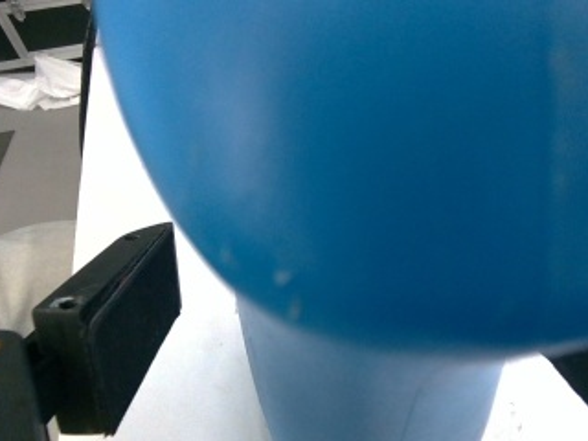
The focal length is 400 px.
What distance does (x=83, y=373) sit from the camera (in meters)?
0.064

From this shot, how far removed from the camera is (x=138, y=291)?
7.8 cm

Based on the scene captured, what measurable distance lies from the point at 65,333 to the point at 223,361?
0.389 ft

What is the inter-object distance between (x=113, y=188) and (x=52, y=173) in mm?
1323

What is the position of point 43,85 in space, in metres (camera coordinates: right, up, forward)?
(-1.053, 0.568, 1.691)

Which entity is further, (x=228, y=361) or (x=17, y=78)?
(x=17, y=78)

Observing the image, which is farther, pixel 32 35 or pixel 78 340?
pixel 32 35

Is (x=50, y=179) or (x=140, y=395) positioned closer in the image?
(x=140, y=395)

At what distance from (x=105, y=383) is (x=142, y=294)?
18 millimetres

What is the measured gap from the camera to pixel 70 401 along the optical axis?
6.6 centimetres

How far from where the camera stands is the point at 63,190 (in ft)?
4.280

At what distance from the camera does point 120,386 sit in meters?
0.071

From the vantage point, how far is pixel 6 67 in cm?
172.3

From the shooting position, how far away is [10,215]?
1238 millimetres

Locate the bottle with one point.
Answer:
(412, 166)

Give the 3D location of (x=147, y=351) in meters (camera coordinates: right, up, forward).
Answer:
(-0.030, -0.027, 0.083)

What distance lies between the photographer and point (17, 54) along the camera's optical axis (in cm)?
170.0

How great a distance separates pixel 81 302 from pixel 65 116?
1858mm
